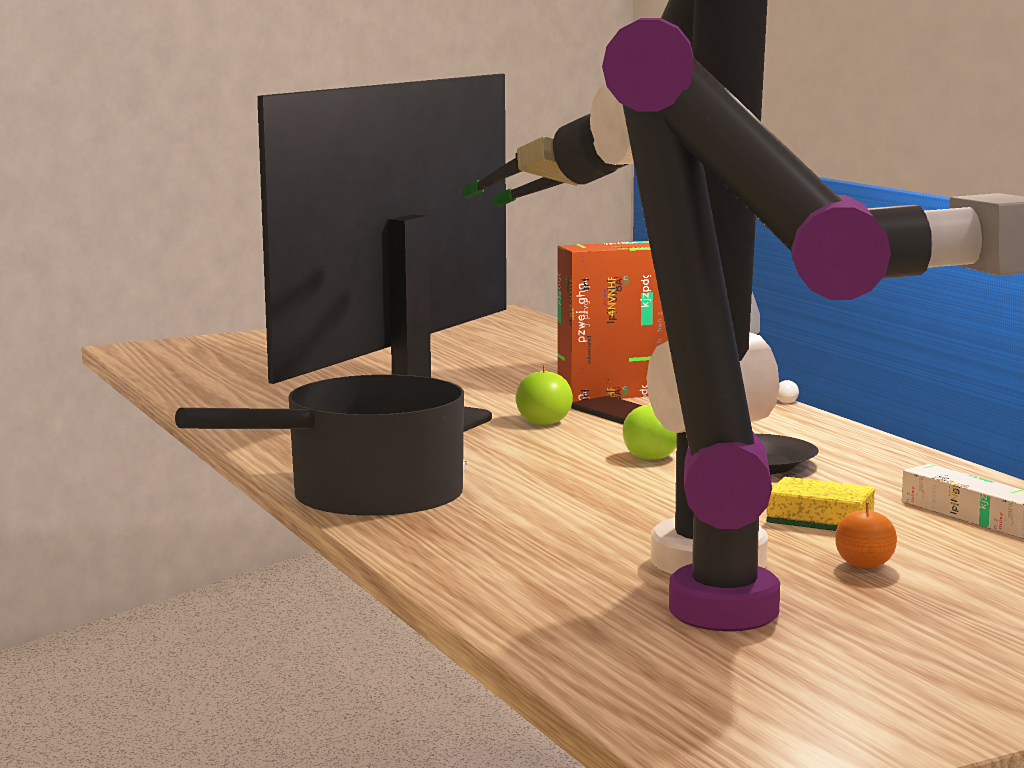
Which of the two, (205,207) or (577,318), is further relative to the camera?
(205,207)

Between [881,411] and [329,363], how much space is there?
952 mm

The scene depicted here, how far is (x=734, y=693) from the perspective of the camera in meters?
1.41

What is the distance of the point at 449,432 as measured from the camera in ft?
6.29

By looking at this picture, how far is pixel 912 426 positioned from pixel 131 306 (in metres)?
2.22

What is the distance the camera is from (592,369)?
7.859 ft

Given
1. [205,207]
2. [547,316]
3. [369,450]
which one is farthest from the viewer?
[205,207]

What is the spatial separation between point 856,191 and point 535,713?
1433 mm

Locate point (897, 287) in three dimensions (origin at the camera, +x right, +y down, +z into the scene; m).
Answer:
(0.576, -0.144, 2.565)

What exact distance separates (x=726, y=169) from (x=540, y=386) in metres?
0.83

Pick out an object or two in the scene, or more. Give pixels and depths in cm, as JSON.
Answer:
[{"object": "monitor", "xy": [380, 221], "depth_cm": 216.4}, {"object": "sponge", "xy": [816, 502], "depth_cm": 183.0}]

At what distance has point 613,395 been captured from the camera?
95.01 inches

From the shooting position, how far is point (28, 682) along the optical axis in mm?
3854

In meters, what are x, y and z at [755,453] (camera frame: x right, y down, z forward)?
(0.215, 0.061, 1.517)

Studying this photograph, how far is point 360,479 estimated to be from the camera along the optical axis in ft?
6.17

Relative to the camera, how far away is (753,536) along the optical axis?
1.56 metres

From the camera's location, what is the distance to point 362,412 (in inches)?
81.08

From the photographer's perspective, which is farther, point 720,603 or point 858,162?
point 858,162
